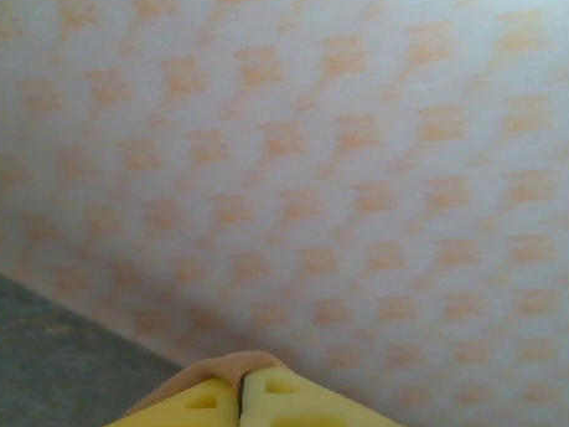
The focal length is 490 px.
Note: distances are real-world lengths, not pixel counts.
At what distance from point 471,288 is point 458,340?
0.322 feet

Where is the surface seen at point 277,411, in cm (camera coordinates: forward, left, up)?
(7.1, 0.1, -2.9)

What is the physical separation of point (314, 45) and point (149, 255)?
369mm

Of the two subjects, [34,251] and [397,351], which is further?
[397,351]

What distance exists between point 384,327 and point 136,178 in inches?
16.72

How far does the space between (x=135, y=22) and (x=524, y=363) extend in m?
0.733

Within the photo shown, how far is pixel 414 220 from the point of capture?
0.659 m

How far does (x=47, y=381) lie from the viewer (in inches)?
24.43

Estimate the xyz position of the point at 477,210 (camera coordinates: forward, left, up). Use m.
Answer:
(0.649, -0.245, 0.004)

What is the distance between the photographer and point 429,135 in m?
0.601

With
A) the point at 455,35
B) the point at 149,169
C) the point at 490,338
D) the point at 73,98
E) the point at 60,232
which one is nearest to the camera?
the point at 455,35

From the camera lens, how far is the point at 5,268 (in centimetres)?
70.2

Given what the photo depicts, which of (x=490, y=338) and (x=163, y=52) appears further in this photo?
(x=490, y=338)

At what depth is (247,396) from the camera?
7.6cm

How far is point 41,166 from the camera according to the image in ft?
2.071

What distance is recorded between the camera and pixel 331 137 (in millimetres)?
604

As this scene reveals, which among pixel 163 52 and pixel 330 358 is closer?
pixel 163 52

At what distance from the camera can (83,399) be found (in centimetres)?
63.5

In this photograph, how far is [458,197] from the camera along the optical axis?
0.640 m

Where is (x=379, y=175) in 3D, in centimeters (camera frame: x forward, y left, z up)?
(62.8, -11.8, 4.8)

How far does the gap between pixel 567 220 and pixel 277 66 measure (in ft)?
1.366

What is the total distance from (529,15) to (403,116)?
0.159 metres

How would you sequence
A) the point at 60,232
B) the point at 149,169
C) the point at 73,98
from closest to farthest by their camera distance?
the point at 73,98
the point at 149,169
the point at 60,232
